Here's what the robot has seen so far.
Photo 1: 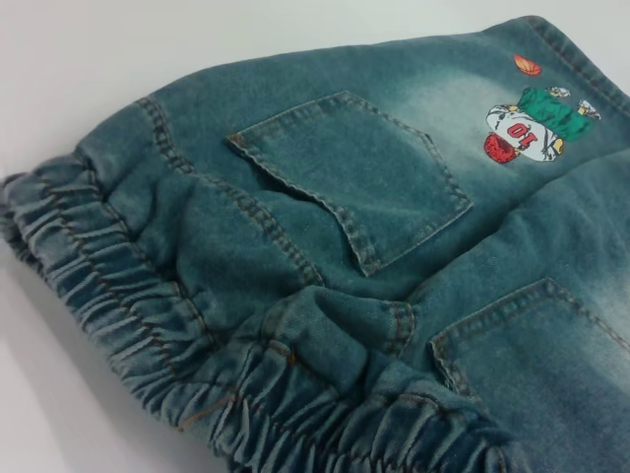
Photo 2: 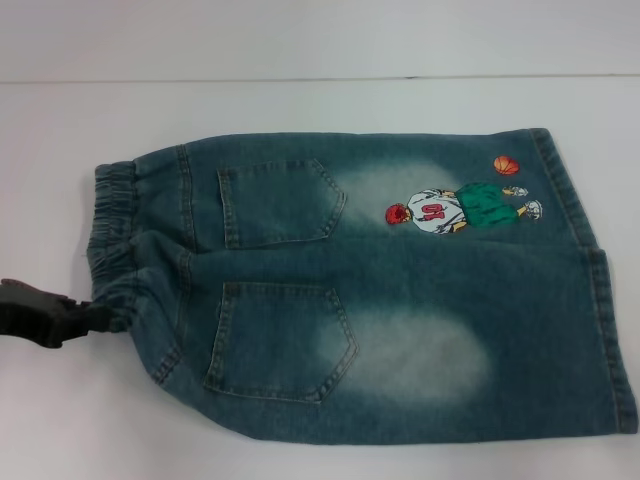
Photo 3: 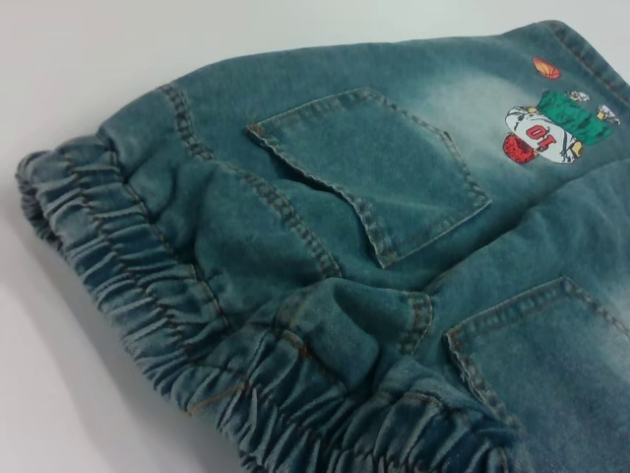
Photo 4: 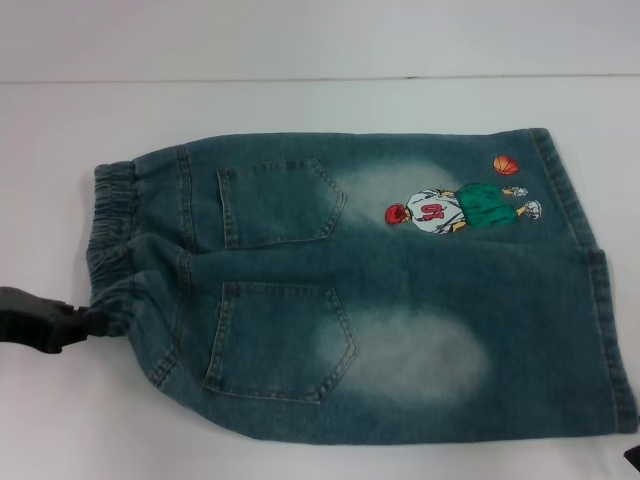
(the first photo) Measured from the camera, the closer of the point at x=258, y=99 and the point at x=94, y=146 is the point at x=94, y=146.
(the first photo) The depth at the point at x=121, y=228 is 253mm.
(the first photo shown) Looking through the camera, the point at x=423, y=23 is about 515mm away.
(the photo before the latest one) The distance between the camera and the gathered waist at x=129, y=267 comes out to 240mm.
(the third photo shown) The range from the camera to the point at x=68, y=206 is 239mm.
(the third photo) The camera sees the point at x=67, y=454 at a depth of 203mm.
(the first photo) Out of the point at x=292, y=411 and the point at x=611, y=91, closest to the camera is the point at x=292, y=411.
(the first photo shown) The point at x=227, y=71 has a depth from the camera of 348mm.
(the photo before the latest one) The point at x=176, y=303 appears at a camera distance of 239mm.
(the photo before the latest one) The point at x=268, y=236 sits 264mm from the camera.
